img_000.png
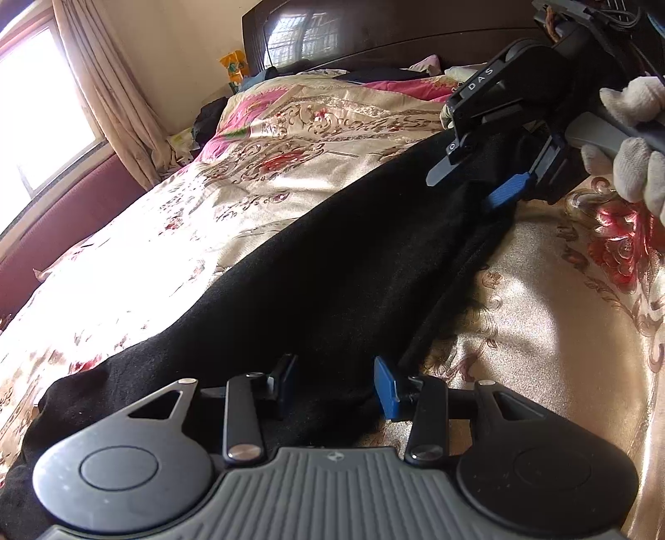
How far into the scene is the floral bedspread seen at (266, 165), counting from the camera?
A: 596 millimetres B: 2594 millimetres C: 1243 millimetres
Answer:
A
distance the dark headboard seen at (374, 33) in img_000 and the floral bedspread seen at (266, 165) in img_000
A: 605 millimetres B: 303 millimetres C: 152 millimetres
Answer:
A
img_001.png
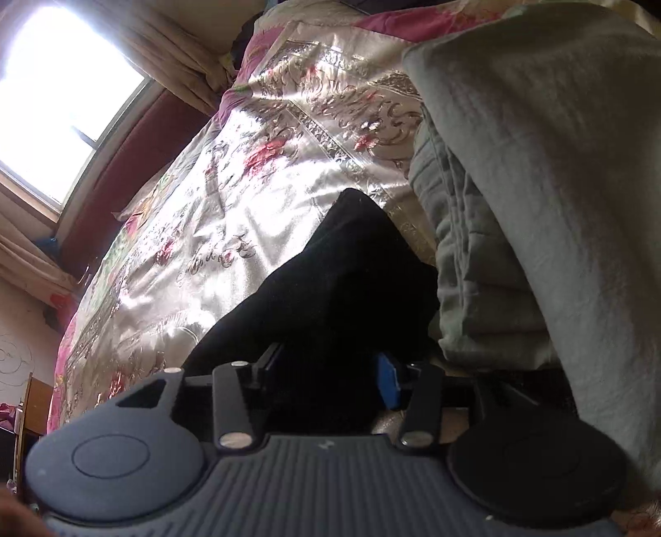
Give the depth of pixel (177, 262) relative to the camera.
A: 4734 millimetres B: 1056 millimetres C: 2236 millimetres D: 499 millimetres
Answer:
D
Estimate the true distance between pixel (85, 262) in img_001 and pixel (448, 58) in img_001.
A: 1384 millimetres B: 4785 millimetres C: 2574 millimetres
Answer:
C
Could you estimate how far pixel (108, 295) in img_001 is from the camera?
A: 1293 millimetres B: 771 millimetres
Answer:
B
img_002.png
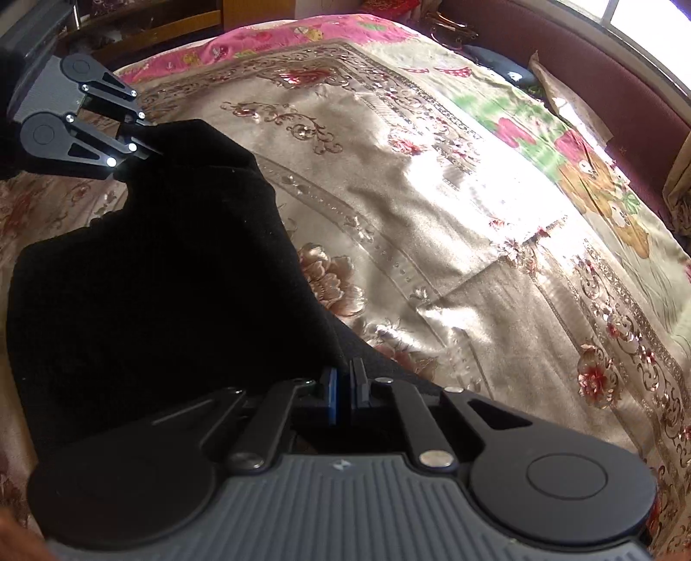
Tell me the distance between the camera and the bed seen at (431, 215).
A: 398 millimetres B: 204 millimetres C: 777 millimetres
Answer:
A
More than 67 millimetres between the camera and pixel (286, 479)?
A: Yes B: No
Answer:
B
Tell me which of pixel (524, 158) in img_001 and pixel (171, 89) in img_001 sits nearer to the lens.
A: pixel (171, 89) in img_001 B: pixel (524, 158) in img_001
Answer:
B
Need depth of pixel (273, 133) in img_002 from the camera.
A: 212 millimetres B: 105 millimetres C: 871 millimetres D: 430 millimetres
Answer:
D
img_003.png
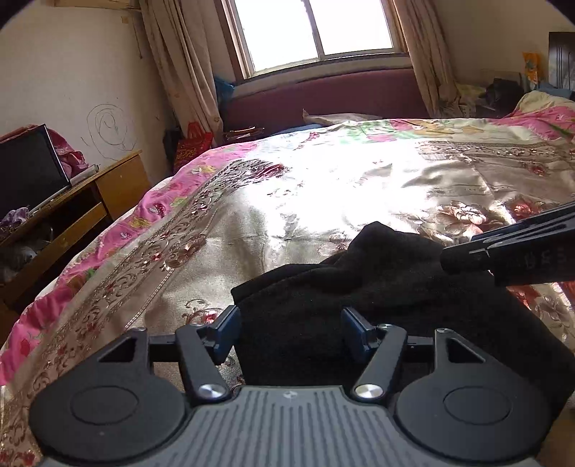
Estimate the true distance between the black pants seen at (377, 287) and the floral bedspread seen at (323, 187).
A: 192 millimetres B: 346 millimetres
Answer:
B
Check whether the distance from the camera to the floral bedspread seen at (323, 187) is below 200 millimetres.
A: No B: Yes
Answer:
A
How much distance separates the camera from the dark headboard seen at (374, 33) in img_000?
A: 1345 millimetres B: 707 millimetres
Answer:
B
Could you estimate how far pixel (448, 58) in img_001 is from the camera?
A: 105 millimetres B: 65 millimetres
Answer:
A
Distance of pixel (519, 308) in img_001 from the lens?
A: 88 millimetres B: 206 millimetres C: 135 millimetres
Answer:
A
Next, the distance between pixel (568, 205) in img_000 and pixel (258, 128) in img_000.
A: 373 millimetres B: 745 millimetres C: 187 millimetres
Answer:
B
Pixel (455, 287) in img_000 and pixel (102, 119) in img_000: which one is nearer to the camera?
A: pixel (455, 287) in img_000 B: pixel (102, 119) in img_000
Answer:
A
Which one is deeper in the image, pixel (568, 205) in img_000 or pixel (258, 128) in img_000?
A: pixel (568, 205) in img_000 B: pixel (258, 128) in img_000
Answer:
B
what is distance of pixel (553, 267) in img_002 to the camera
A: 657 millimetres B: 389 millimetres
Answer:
B
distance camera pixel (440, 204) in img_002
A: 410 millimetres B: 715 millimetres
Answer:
A
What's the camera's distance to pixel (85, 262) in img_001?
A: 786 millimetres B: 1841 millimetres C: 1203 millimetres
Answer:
B
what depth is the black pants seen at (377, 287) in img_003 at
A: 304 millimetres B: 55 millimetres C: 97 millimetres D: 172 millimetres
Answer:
D
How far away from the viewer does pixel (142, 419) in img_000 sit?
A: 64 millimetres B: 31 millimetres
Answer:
A
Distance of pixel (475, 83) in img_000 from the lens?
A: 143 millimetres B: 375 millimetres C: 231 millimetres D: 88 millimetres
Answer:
A
